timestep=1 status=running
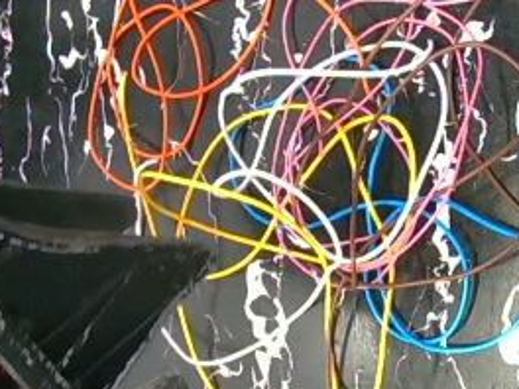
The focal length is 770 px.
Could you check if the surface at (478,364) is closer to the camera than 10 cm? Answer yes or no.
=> no
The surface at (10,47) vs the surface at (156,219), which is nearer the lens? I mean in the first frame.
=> the surface at (156,219)
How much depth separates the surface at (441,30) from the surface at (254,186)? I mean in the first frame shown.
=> 7.8 cm
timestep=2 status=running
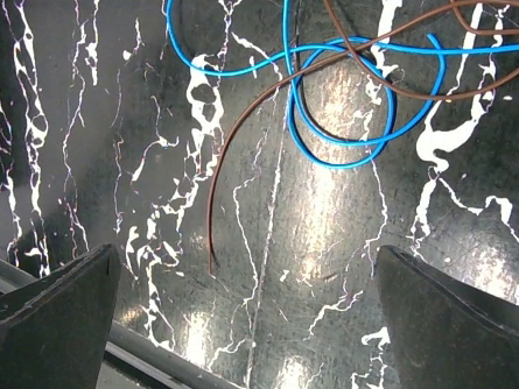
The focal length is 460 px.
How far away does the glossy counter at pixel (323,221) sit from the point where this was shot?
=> 23.7 cm
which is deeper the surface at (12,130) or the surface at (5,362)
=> the surface at (12,130)
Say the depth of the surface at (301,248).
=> 24.7 cm
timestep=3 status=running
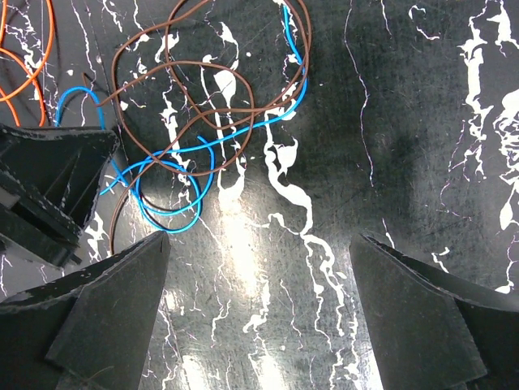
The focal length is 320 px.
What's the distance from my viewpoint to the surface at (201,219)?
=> 23.7 cm
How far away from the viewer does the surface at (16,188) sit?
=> 14.4 cm
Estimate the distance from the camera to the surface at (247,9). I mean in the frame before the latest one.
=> 23.2 cm
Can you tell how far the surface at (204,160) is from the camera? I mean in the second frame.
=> 26.7 cm
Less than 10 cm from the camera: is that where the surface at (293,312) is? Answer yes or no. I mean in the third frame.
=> no
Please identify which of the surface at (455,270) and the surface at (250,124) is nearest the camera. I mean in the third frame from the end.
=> the surface at (455,270)
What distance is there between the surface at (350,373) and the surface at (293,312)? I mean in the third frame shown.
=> 6.5 cm
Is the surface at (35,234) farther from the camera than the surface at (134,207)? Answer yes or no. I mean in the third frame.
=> no
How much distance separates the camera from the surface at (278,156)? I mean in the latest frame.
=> 21.2 cm
